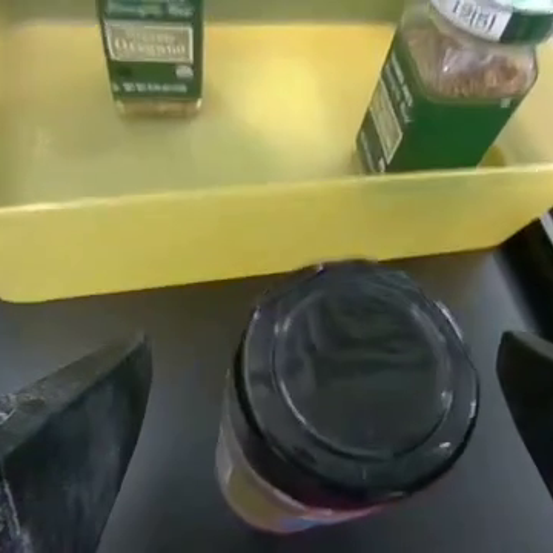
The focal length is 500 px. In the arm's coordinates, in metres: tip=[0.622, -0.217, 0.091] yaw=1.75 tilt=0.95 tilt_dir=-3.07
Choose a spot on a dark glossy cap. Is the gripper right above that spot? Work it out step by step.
Dark glossy cap: pixel (355, 375)
Going straight down, the gripper lands at: (337, 356)
Offset right in the picture ≈ -0.002 m
Offset up in the picture ≈ -0.012 m
Picture right, in the arm's axes = (cos(yaw), sin(yaw)) = (cos(1.75), sin(1.75)) = (-0.178, 0.984)
Picture up, in the arm's axes = (-sin(yaw), cos(yaw)) = (-0.984, -0.178)
Move = offset right × picture right + offset up × picture up = -0.002 × (-0.178, 0.984) + (-0.012) × (-0.984, -0.178) = (0.012, 0.000) m
Goal = tip + move = (0.622, -0.217) + (0.012, 0.000) = (0.634, -0.217) m
Length of the move = √(0.012² + 0.000²) = 0.012 m
Lined up (within 0.02 m)? 0.012 < 0.02, so yes
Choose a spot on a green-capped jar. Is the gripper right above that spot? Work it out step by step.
Green-capped jar: pixel (461, 66)
Going straight down, the gripper lands at: (337, 356)
Offset right in the picture ≈ 0.045 m
Offset up in the picture ≈ 0.104 m
Picture right, in the arm's axes = (cos(yaw), sin(yaw)) = (cos(1.75), sin(1.75)) = (-0.178, 0.984)
Picture up, in the arm's axes = (-sin(yaw), cos(yaw)) = (-0.984, -0.178)
Move = offset right × picture right + offset up × picture up = 0.045 × (-0.178, 0.984) + 0.104 × (-0.984, -0.178) = (-0.110, 0.026) m
Goal = tip + move = (0.622, -0.217) + (-0.110, 0.026) = (0.512, -0.191) m
Length of the move = √((-0.110)² + 0.026²) = 0.113 m
Lined up (within 0.02 m)? 0.113 ≥ 0.02, so no
